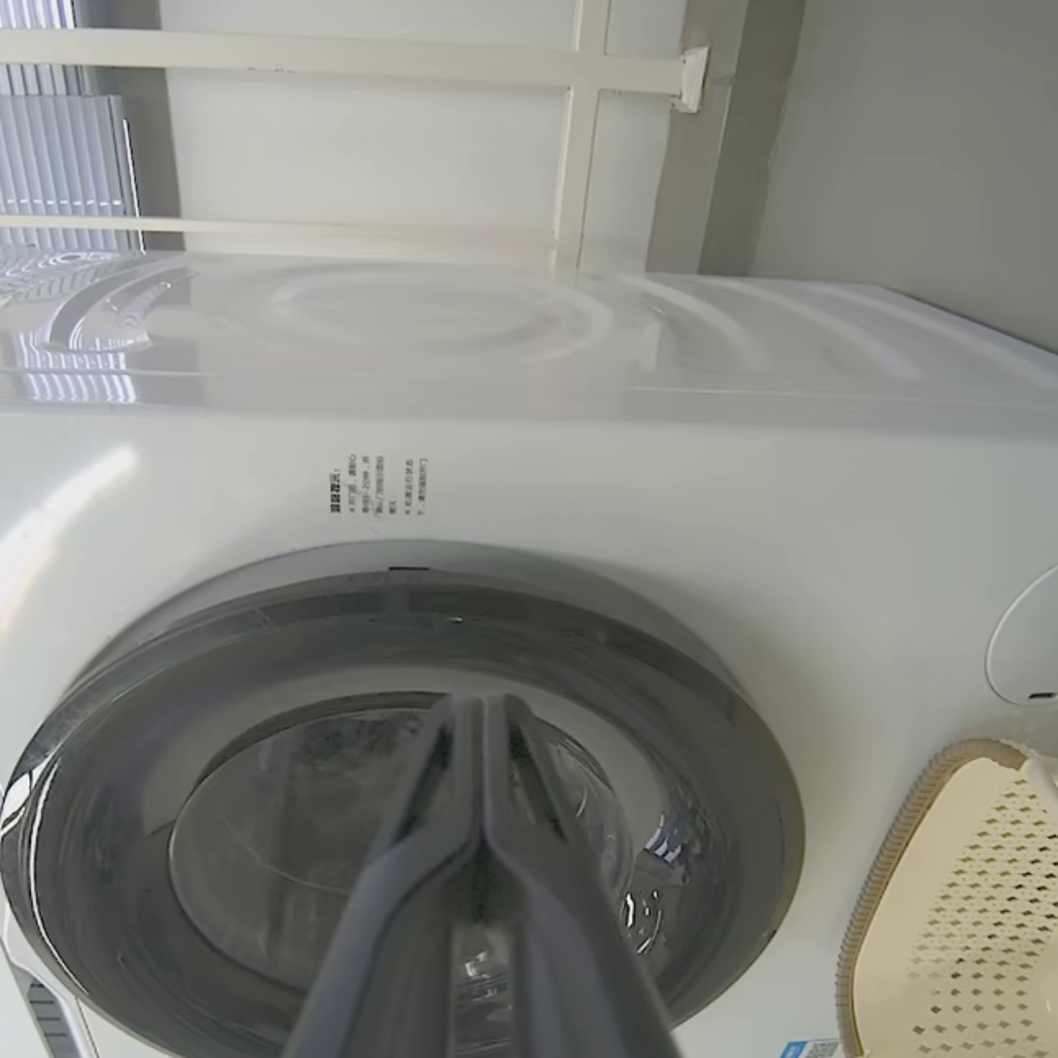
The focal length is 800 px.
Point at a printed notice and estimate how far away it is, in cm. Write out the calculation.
Pixel: (372, 480)
Edges: (328, 484), (429, 484)
Size in pixels = 429 − 328 = 101 px
Physical size ≈ 4.6 cm
Distance from the camera = focal length × physical size / size in pixels = 800 × 4.6 / 101 = 36.4 cm
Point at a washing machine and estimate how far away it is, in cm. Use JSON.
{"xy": [140, 510], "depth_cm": 36.5}
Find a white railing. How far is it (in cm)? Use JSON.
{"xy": [577, 71], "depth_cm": 87.1}
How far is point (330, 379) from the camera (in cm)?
38.2
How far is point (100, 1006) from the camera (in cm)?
47.8
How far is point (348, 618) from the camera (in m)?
0.351
